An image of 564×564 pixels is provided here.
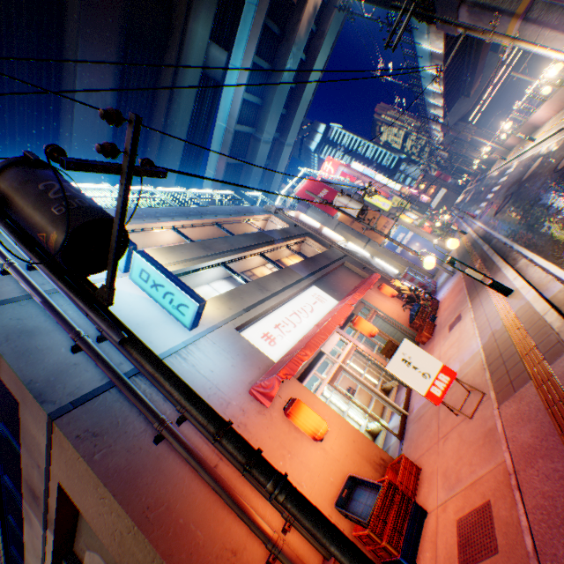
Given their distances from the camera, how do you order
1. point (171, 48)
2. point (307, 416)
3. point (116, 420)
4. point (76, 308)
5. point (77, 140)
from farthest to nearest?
point (171, 48) → point (77, 140) → point (76, 308) → point (307, 416) → point (116, 420)

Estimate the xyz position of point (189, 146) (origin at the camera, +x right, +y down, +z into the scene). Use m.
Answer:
(-9.45, -13.75, 28.66)

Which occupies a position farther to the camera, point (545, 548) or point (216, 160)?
point (216, 160)

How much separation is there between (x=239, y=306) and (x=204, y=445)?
457 cm

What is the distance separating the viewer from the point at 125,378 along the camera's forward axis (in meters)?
5.27

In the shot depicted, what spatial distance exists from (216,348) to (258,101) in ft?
104

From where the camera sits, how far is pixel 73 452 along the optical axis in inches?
177

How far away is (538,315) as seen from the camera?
5441 mm

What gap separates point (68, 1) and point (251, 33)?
16.0 m

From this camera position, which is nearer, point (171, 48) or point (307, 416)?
point (307, 416)

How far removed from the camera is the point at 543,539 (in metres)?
2.83

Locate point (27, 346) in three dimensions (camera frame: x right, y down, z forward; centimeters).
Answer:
(-485, 124, 538)

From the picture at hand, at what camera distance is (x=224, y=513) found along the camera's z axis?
14.7 feet

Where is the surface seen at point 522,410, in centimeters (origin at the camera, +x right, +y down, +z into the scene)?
(360, 192, 423)

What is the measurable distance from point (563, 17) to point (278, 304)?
65.2 ft

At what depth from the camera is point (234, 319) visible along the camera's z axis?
8562mm

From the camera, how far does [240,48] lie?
1080 inches

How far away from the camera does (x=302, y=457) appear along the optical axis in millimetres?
5793

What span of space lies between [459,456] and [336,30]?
42.2m

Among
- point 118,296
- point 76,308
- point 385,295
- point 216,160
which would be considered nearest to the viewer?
point 76,308

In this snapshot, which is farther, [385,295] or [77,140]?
[77,140]

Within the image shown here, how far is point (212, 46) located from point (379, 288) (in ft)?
83.3

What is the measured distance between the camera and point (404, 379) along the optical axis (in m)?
5.86
